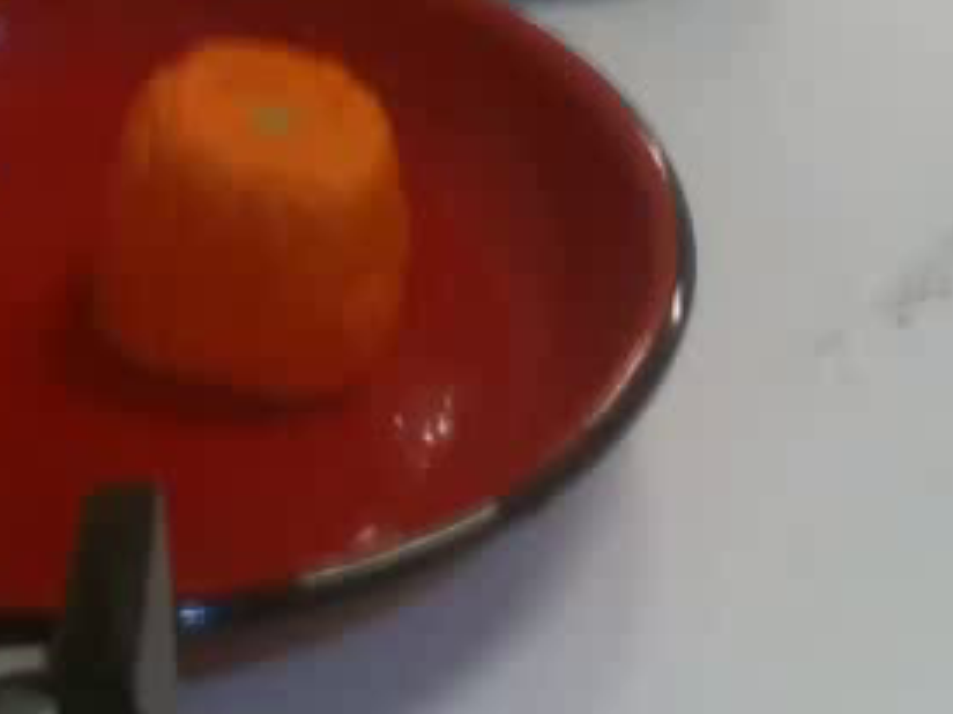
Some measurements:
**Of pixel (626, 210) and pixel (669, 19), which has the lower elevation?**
pixel (669, 19)

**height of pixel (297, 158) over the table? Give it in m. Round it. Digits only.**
0.05

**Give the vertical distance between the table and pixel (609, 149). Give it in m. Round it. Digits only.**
0.03

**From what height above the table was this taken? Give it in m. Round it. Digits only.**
0.25

